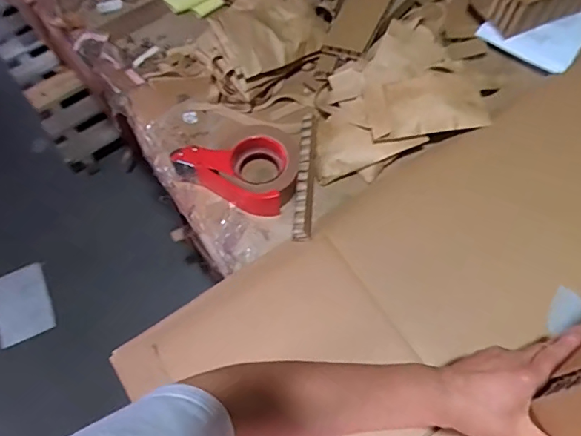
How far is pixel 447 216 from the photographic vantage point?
79.1 centimetres

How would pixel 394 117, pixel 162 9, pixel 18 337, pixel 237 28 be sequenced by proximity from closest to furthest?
pixel 394 117 → pixel 237 28 → pixel 162 9 → pixel 18 337

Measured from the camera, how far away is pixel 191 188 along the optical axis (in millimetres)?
782

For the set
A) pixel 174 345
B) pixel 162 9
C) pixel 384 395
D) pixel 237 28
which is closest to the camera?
pixel 384 395

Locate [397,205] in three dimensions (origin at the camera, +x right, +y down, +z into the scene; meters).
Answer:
(0.164, -0.019, 0.772)

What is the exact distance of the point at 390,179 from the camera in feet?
2.51

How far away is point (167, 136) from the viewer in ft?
2.71

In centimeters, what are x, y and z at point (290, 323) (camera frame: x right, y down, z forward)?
(0.0, 13.2, 63.0)

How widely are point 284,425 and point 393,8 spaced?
743 millimetres

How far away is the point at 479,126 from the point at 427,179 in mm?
107

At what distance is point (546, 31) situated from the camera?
0.87 metres

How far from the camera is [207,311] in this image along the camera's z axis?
613 millimetres

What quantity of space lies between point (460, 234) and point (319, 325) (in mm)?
304

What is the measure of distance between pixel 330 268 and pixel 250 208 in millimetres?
167

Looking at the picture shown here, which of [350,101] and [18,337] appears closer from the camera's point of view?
[350,101]

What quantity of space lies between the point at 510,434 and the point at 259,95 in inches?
23.98

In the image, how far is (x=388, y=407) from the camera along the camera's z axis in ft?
1.37

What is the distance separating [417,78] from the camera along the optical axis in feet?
2.50

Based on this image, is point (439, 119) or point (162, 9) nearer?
point (439, 119)

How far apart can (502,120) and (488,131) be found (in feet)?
0.12

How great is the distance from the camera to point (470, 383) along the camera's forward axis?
0.45 metres

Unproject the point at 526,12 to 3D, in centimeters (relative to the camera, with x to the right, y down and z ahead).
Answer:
(38.2, -33.1, 81.4)

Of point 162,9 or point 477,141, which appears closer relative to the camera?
point 477,141
